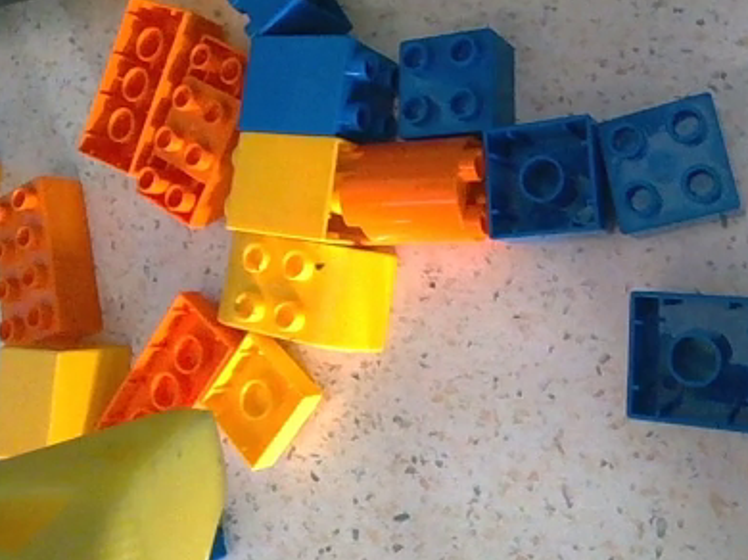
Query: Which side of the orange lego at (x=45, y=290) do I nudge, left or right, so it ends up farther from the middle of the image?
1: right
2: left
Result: 1: right
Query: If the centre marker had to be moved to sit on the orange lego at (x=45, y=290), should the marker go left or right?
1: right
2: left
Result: 2: left
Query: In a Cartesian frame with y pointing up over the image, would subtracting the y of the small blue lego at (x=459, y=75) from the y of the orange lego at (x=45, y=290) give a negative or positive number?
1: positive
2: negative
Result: 2: negative
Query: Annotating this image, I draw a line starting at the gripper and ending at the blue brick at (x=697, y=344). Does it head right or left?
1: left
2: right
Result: 2: right
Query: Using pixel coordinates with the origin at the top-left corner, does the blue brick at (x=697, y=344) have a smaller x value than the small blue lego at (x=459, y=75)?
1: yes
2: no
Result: 2: no
